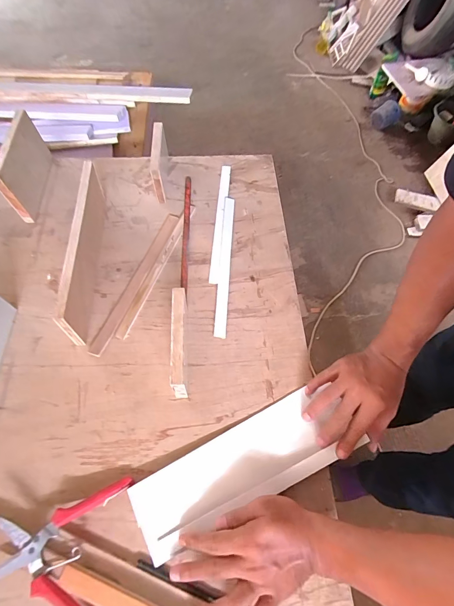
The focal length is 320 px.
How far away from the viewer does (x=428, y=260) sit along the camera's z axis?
0.406m

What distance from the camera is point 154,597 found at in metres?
0.367

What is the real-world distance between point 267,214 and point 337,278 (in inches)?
34.52

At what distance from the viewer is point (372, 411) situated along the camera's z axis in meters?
0.424

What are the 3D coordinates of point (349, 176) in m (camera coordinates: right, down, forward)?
(0.639, -0.658, 1.664)

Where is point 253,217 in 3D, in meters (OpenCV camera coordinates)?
(0.055, -0.174, 0.654)

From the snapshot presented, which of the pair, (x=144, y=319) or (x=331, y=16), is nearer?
(x=144, y=319)

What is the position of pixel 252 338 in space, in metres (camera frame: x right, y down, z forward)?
(0.042, 0.059, 0.535)

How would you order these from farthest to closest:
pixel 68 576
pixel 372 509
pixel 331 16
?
pixel 331 16
pixel 372 509
pixel 68 576

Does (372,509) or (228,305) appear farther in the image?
(372,509)

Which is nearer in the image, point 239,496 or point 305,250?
point 239,496

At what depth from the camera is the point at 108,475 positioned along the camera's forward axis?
0.438 m

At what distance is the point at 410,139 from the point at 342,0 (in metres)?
1.051

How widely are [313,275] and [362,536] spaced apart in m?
1.172

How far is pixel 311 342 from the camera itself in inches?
51.03

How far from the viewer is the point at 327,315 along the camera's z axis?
1.352 m

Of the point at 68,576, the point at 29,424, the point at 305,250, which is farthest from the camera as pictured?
the point at 305,250

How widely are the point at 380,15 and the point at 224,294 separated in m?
2.249

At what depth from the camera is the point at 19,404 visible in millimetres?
475

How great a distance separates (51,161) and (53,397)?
0.497 m

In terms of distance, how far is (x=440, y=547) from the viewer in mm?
307

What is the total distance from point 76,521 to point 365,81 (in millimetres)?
2404

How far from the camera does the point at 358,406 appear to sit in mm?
434
